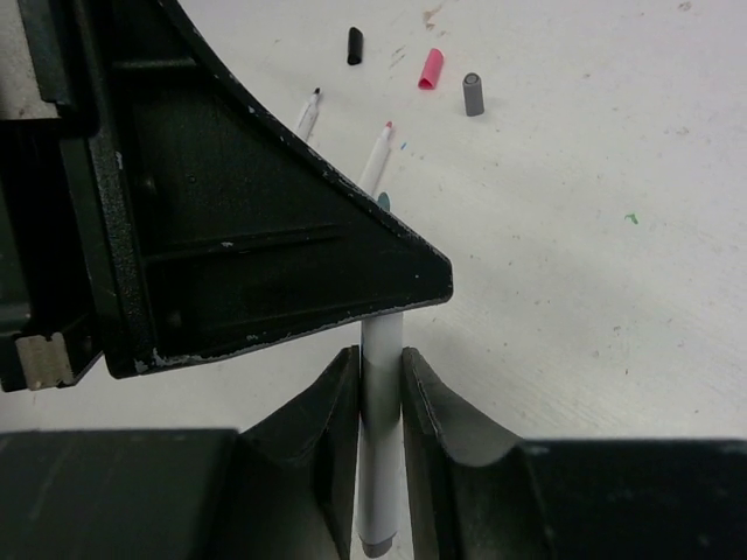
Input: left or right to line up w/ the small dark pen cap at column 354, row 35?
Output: The answer is left.
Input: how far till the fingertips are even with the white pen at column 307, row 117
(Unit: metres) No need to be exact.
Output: Approximately 0.25 metres.
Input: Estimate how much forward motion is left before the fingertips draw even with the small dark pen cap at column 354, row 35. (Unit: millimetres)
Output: Roughly 320 millimetres ahead of the tips.
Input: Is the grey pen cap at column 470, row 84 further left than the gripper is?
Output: No
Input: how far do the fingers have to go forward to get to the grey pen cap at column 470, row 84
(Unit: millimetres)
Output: About 214 millimetres along the axis.
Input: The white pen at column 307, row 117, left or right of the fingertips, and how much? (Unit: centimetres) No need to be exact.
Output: Best guess: 6 centimetres to the left.
